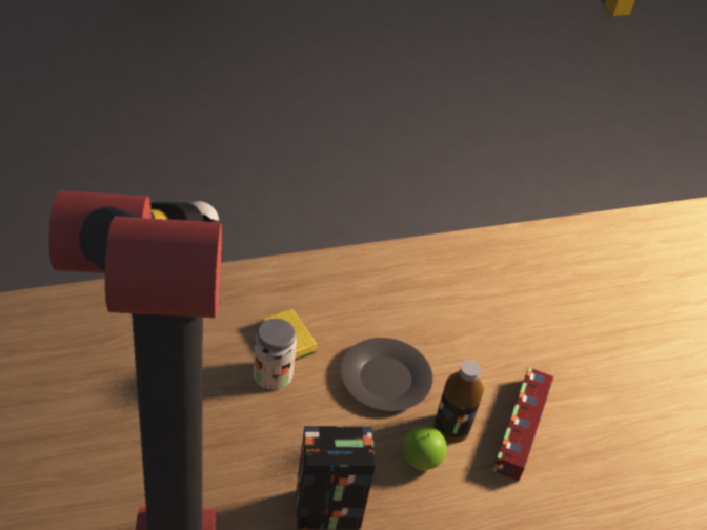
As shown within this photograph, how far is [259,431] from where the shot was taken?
147.0 cm

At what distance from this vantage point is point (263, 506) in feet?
4.52

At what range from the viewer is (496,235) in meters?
1.86

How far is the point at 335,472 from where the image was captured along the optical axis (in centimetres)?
125.9

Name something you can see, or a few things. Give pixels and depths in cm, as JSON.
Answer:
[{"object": "box", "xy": [335, 476], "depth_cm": 126.7}, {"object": "plate", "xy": [386, 373], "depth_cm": 157.7}, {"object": "bottle", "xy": [459, 403], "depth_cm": 142.6}]

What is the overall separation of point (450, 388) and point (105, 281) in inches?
28.54

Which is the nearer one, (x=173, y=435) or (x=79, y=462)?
(x=173, y=435)

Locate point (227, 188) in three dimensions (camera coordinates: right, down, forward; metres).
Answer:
(-0.386, -0.234, 2.872)

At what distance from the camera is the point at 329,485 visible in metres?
1.28

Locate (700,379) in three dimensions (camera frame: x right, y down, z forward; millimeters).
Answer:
(606, 200, 1654)

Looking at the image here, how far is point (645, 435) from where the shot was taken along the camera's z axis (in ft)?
5.09

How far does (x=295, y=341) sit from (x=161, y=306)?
64.7 centimetres

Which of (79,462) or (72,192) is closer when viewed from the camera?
(72,192)

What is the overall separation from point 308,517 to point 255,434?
0.598 feet

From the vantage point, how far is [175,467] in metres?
1.04

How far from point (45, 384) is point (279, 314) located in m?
0.40

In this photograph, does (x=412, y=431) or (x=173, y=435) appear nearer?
(x=173, y=435)

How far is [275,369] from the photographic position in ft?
4.88
